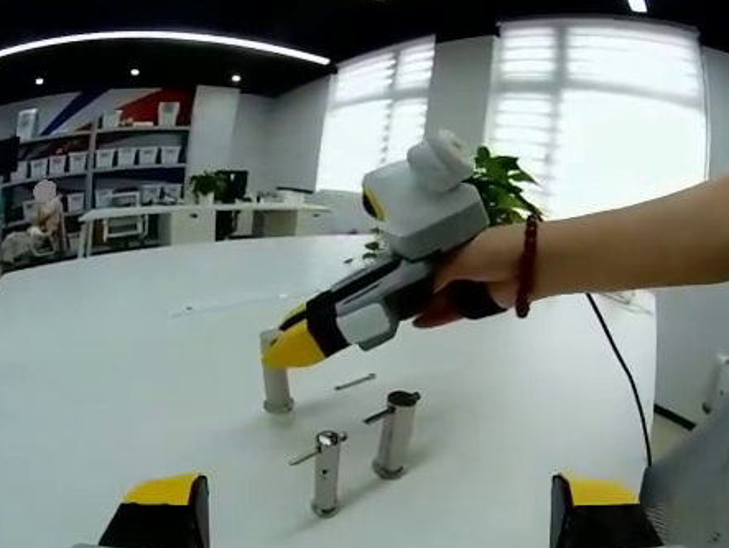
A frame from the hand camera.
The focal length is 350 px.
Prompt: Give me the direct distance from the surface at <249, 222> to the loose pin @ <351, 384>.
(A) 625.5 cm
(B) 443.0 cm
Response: (B) 443.0 cm

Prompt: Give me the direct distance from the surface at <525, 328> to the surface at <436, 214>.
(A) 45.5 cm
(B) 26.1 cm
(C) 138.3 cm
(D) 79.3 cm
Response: (A) 45.5 cm

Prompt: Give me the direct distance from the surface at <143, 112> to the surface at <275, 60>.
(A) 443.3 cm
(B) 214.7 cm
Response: (B) 214.7 cm

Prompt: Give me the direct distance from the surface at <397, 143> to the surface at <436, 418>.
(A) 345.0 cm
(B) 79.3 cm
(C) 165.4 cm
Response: (A) 345.0 cm

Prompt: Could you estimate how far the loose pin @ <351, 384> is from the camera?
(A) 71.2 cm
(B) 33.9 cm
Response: (B) 33.9 cm

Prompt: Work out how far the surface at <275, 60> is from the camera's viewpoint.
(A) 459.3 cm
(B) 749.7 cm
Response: (A) 459.3 cm

